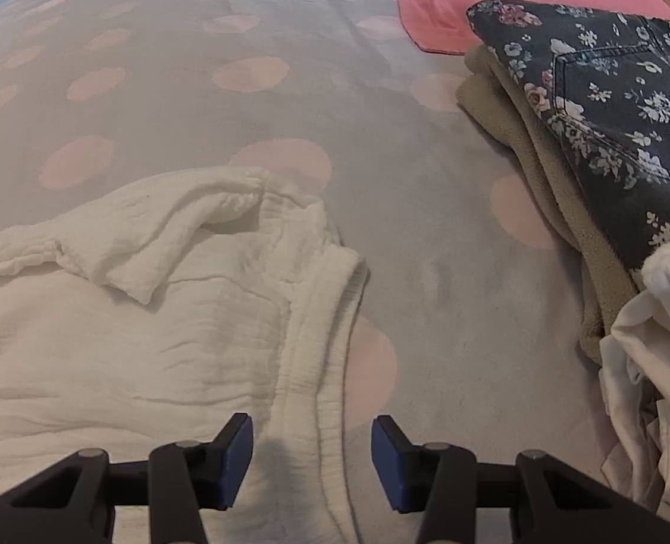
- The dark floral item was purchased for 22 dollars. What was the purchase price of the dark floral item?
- The dark floral item was purchased for 22 dollars.
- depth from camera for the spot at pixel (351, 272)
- 9.9 inches
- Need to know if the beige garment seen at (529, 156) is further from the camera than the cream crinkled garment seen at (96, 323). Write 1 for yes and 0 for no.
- 1
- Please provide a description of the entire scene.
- A white, crinkled garment lies on a grey fabric cover patterned with pink dots. To the right are a dark floral item, a grey-brown fleecy item and a bunched whitish cloth, with a piece of pink fabric near the top. Two dark gripper fingers are visible along the bottom edge.
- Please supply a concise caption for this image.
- Gripper above assorted clothing on dotted fabric
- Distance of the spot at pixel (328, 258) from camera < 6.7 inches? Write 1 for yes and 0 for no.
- 0
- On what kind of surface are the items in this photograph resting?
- A grey fabric cover with pink dots
